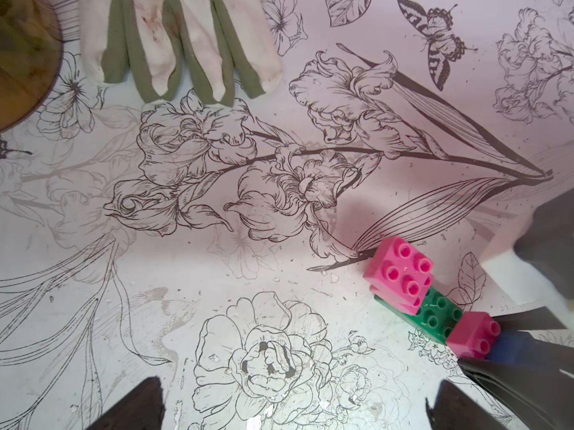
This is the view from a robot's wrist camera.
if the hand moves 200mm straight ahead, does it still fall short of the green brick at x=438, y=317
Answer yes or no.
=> no
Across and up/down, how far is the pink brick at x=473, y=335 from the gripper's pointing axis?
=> 0.120m to the right and 0.052m down
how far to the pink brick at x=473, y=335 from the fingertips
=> 0.152m
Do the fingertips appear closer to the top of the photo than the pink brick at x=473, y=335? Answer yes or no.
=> no
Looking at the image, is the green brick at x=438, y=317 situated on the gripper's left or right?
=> right
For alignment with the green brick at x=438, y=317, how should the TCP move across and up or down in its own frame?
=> 0.106m to the right and 0.056m down
